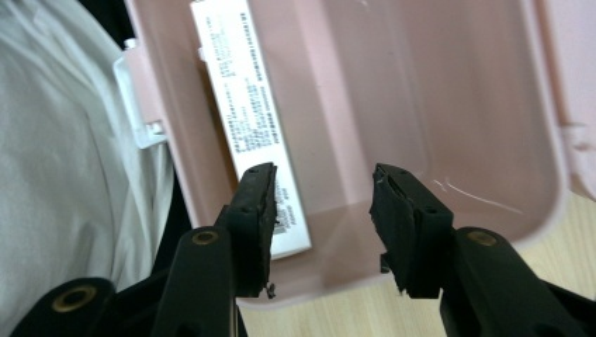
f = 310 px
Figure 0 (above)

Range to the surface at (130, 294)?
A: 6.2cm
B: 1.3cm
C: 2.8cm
A
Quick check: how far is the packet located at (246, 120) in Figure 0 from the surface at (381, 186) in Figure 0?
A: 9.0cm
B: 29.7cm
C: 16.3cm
A
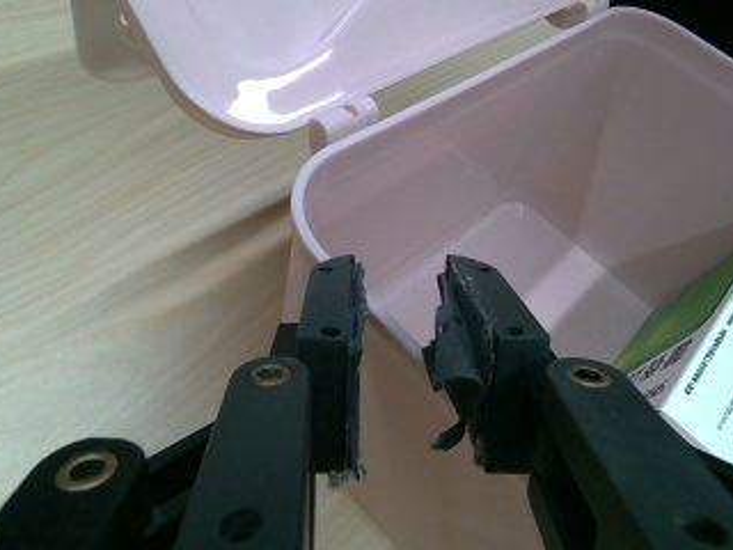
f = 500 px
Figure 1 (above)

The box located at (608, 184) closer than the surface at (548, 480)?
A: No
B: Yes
A
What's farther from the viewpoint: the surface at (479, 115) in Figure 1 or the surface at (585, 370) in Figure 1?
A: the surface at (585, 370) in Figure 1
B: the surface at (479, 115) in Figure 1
B
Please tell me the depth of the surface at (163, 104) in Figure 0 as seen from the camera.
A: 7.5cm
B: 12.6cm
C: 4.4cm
B
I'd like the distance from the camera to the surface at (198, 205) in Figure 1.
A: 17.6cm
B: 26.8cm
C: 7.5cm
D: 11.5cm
B
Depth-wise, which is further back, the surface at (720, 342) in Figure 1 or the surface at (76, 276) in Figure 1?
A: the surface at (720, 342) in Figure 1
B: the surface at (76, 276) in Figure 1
B
